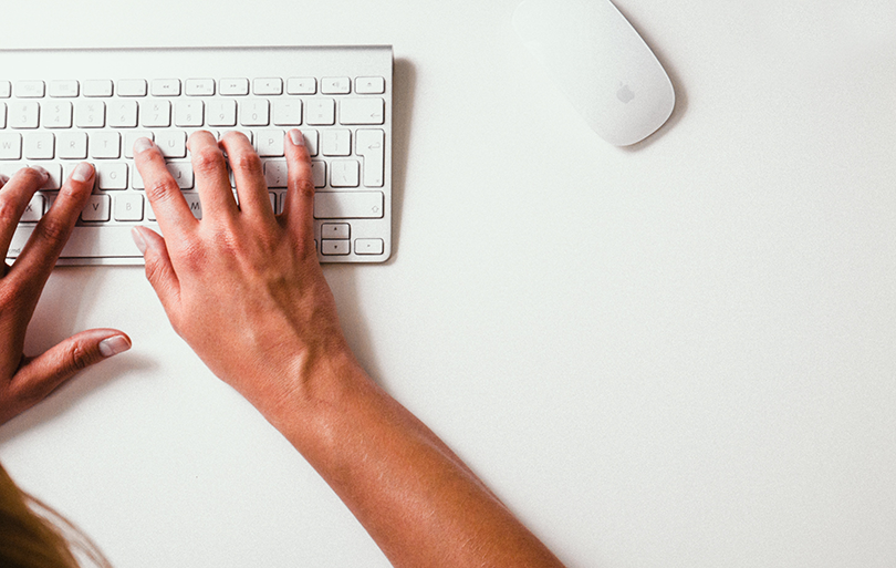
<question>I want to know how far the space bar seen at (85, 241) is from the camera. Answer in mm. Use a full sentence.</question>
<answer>Looking through the camera, the space bar seen at (85, 241) is about 384 mm away.</answer>
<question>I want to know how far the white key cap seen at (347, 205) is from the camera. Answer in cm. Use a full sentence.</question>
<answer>Measured from the camera, the white key cap seen at (347, 205) is 38.7 cm away.</answer>
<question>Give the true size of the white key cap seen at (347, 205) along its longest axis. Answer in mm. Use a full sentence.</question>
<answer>From one end to the other, the white key cap seen at (347, 205) is roughly 39 mm.</answer>
